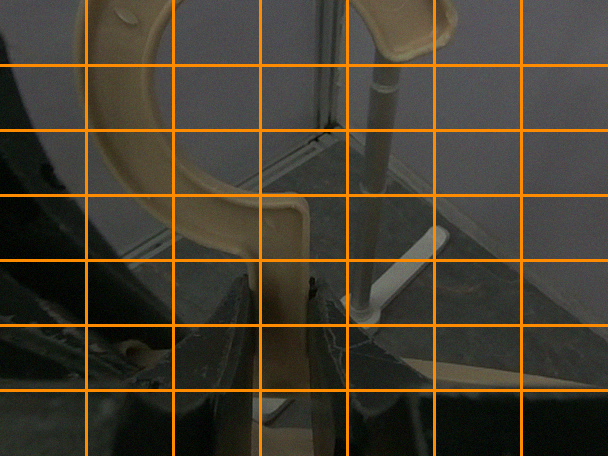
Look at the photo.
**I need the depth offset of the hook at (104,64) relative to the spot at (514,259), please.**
-61.6 cm

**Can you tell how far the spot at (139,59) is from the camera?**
10.2 cm

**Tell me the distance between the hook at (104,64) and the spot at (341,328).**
7.2 cm

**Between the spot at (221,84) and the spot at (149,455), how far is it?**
73.7 cm

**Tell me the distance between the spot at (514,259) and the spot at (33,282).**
69.2 cm

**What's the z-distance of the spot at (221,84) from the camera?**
73.2 cm

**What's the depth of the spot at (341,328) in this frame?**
10.3 cm

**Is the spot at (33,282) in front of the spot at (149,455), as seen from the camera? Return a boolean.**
false

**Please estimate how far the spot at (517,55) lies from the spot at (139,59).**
56.0 cm

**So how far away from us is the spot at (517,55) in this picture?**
56.8 cm

